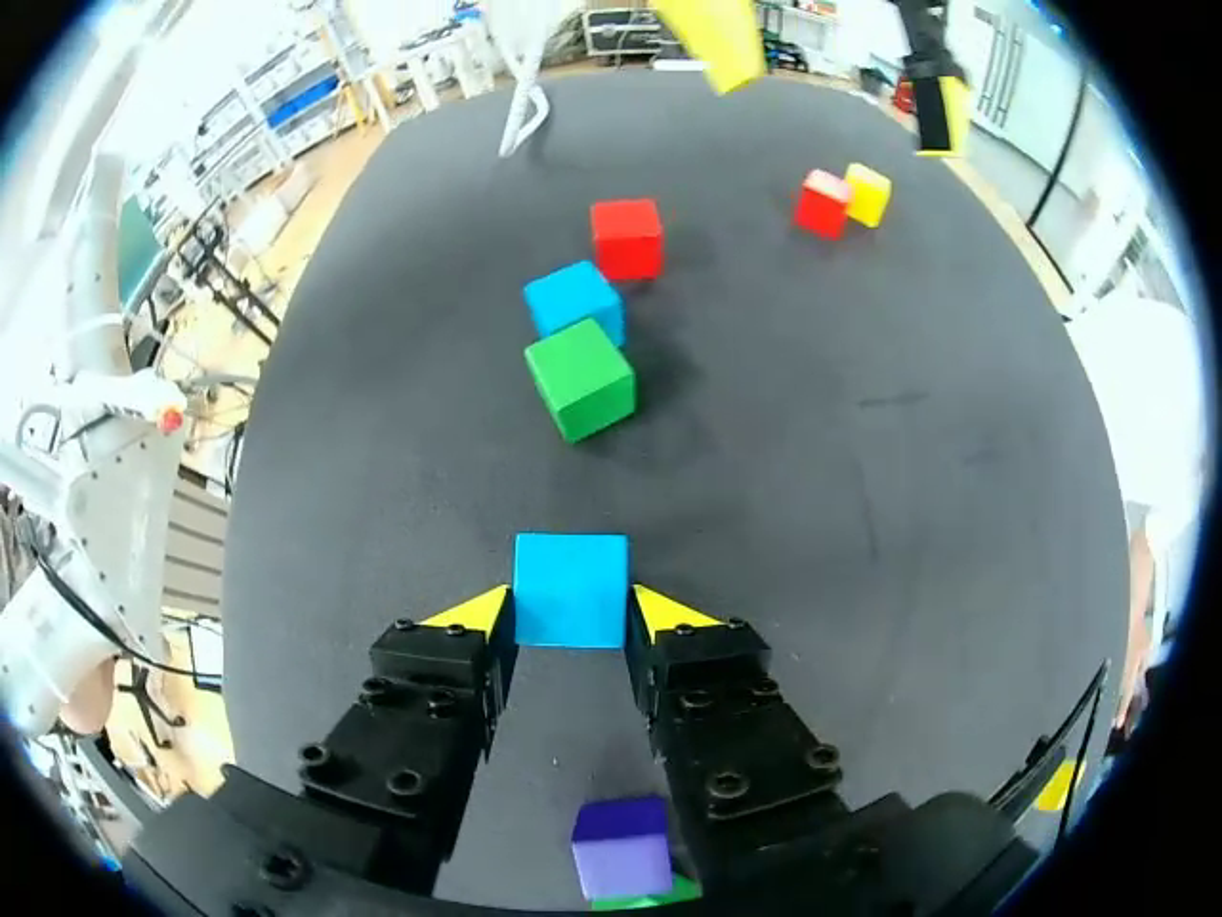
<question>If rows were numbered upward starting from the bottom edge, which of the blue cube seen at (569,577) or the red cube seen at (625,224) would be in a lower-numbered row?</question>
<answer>the blue cube</answer>
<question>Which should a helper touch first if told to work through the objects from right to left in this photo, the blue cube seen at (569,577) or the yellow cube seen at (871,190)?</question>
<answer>the yellow cube</answer>
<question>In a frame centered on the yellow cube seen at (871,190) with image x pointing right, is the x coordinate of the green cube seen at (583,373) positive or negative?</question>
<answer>negative</answer>
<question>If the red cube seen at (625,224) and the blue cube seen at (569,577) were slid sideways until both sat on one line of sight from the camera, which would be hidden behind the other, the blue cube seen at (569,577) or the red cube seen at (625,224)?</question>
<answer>the red cube</answer>
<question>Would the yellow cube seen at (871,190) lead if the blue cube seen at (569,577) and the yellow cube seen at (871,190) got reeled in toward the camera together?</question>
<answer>no</answer>
